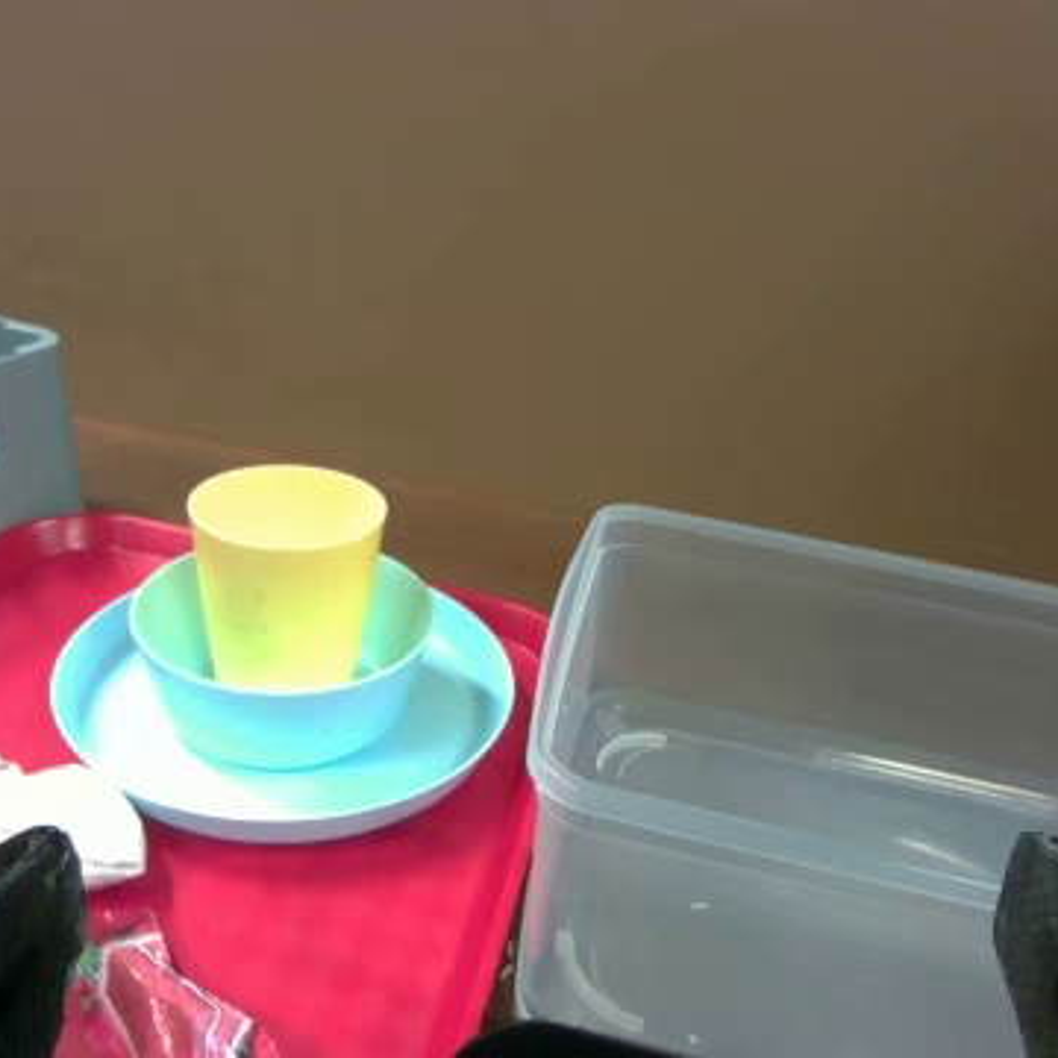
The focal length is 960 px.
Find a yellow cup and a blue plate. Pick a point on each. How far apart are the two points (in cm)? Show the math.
Yellow cup: pixel (286, 518), depth ≈ 37.1 cm
Blue plate: pixel (324, 803), depth ≈ 34.3 cm
Difference in the image plane ≈ 10.5 cm
Depth difference = 37.1 - 34.3 = 2.8 cm
Distance = √(difference in the image plane² + depth difference²) = √(10.5² + 2.8²) = 10.9 cm
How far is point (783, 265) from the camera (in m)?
0.550
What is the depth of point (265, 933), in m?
0.302
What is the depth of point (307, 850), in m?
0.335
